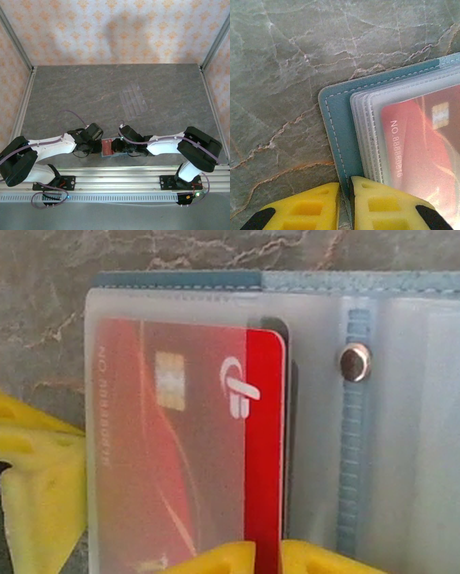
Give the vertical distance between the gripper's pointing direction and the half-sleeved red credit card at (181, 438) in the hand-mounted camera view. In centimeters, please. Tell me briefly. Looks like 1.5 cm up.
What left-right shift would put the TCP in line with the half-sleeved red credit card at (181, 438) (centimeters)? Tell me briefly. Estimate: 1.7 cm to the left.
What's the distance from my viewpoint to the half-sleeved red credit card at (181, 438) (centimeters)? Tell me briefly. 10.3 cm or so.
